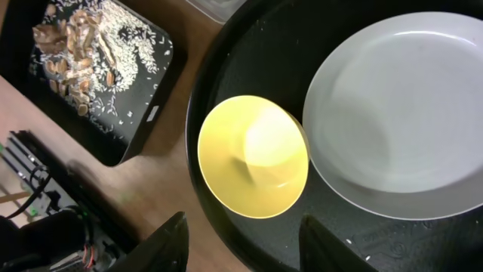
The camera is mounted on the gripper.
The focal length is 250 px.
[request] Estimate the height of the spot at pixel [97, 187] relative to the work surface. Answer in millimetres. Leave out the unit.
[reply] 0
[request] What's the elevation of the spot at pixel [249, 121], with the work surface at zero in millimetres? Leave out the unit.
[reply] 22
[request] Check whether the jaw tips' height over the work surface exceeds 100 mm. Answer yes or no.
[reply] Yes
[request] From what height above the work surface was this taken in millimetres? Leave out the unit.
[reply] 280
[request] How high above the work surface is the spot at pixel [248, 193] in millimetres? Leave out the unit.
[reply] 30
